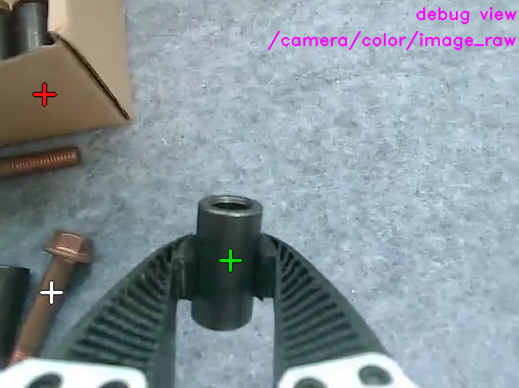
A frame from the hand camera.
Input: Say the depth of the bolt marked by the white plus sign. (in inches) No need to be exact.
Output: 6in
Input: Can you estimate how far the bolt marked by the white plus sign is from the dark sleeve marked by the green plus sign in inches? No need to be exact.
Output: 4in
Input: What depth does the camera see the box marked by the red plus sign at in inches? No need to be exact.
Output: 6in
